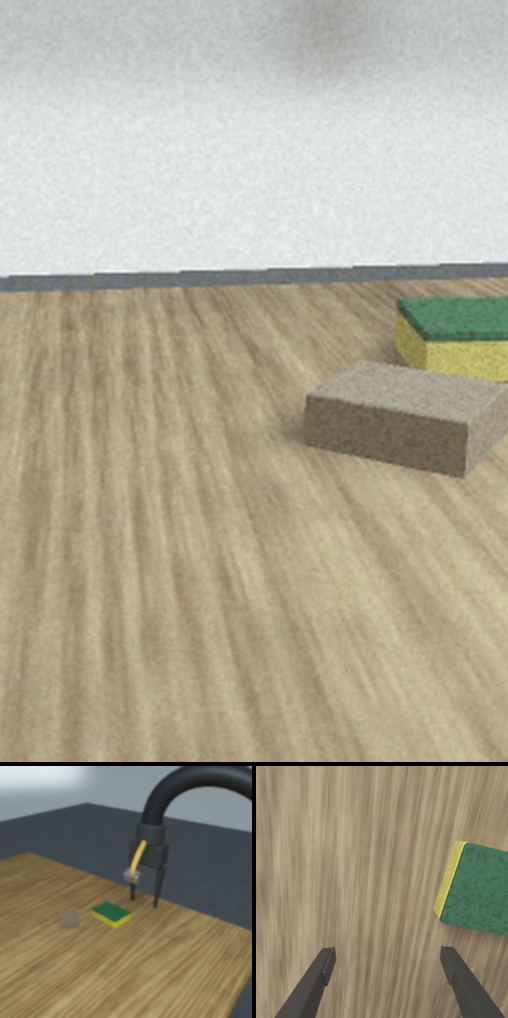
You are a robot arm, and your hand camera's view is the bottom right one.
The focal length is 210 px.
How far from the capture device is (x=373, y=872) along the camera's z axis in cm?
18.7

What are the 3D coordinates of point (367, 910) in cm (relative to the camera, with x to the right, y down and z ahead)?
(-1.4, 1.8, 19.8)

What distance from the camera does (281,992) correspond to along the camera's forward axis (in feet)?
0.75

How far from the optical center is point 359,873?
0.19 metres

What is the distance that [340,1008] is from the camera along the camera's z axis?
0.24 metres

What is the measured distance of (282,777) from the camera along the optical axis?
0.16m

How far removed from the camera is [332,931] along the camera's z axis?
205mm

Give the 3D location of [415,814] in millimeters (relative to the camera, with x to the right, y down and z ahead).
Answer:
(28, -63, 172)

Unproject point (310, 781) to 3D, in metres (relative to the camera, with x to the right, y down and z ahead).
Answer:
(-0.055, -0.084, 0.164)

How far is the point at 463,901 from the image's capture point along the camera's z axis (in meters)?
0.17

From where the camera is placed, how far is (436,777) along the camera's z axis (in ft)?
0.54

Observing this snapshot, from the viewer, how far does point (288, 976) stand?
0.22 meters

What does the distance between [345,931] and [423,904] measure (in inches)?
3.19
